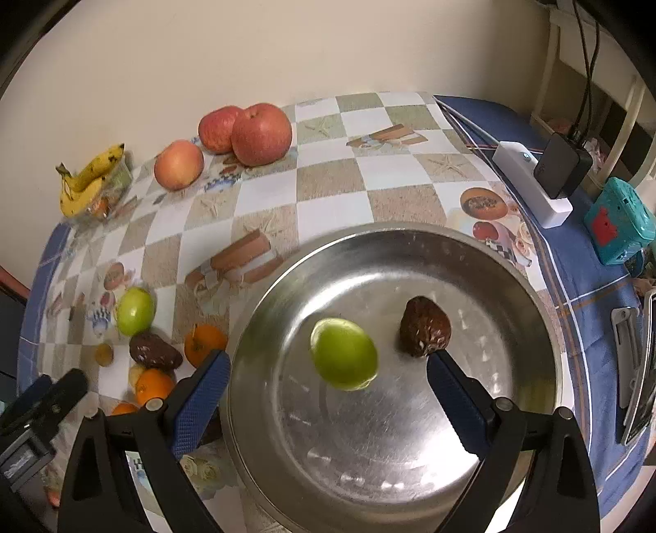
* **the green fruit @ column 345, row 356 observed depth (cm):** 14
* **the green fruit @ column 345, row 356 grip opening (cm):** 4
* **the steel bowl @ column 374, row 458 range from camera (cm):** 14
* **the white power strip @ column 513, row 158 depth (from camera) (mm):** 202
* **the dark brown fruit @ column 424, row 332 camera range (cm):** 14
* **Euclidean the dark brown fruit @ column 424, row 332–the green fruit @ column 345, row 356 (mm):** 51
